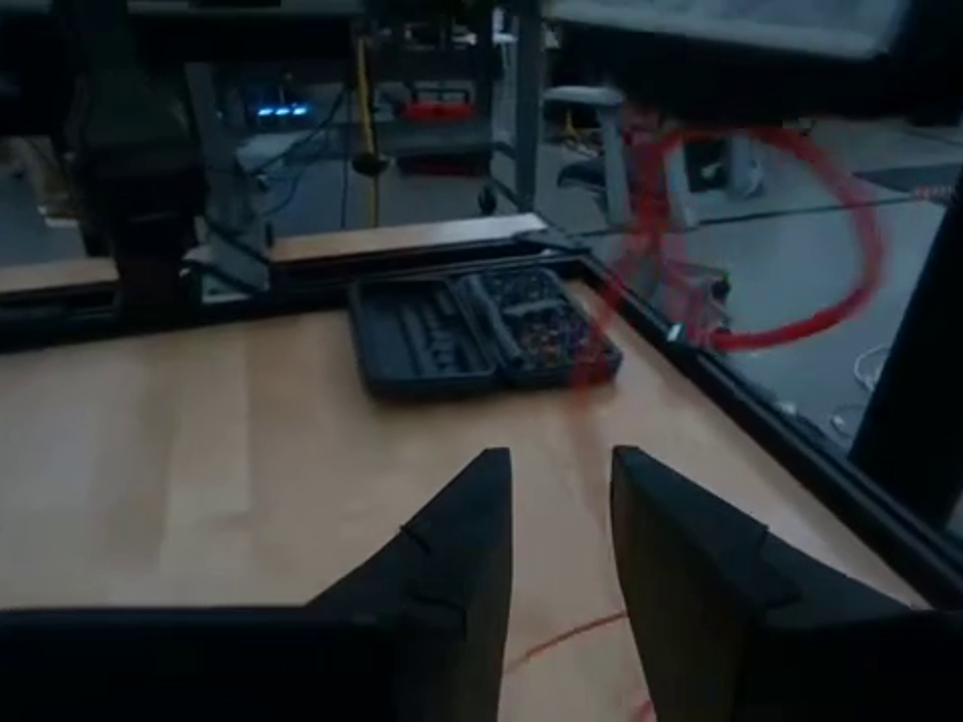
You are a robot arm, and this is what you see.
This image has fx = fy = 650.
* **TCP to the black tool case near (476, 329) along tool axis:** 0.368m.
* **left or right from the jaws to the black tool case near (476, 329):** Left.
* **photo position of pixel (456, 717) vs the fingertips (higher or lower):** Lower.
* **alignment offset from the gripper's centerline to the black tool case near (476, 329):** Left by 0.027m, down by 0.091m.
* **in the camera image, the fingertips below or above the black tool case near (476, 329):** Below.
